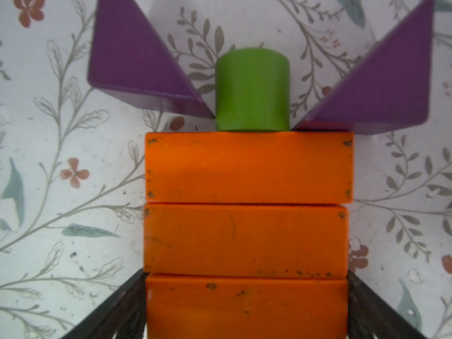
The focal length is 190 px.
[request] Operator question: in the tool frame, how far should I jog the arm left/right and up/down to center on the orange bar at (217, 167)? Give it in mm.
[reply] 12 to the left / 52 up
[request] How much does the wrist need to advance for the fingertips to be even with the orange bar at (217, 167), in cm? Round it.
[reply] 1
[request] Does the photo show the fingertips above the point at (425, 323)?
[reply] Yes.
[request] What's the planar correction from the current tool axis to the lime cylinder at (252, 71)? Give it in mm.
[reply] 2 to the right / 86 up
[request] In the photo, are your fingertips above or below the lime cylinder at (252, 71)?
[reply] Below.
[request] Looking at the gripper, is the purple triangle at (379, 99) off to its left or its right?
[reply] right
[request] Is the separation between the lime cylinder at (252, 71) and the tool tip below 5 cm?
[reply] No.
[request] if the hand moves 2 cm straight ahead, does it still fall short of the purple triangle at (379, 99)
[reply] No.
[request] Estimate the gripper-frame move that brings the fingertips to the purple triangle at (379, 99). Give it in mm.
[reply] 45 to the right / 78 up / 7 forward
